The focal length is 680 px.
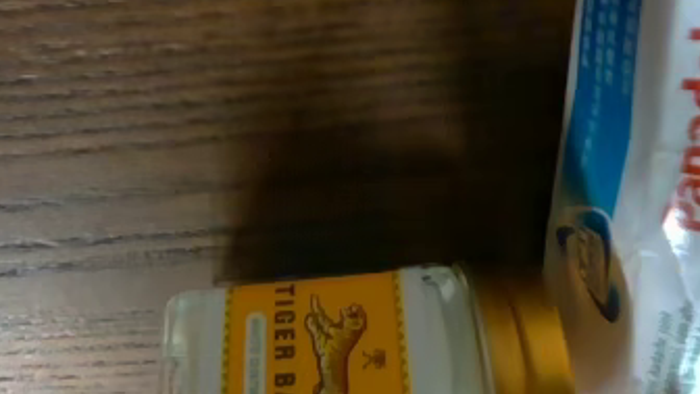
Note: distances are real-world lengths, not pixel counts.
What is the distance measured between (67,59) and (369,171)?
1.74 inches

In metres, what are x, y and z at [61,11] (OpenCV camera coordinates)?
(-0.038, -0.024, 0.092)

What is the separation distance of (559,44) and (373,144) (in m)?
0.030

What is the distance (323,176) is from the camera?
4.03 inches

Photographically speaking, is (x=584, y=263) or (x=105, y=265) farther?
(x=105, y=265)

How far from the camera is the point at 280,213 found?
10.5 centimetres

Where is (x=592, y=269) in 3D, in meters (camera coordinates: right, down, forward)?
(0.031, 0.009, 0.085)

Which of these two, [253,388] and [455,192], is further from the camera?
[455,192]

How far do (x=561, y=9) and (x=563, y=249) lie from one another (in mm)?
33

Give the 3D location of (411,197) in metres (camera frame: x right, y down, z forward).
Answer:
(0.010, 0.000, 0.104)

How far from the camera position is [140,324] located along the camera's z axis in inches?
4.46

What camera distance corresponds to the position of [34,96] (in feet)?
0.316

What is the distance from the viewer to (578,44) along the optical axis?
0.083m

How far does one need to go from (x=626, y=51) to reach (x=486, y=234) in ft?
0.139

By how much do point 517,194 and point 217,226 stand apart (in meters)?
0.047

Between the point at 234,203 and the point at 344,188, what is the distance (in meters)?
0.017

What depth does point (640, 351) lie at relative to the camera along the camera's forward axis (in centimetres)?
8.1

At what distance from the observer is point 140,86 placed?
96 mm

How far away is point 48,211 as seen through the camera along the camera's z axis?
0.104 meters

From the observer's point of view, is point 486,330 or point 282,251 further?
point 282,251

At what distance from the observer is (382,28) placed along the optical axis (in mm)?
93
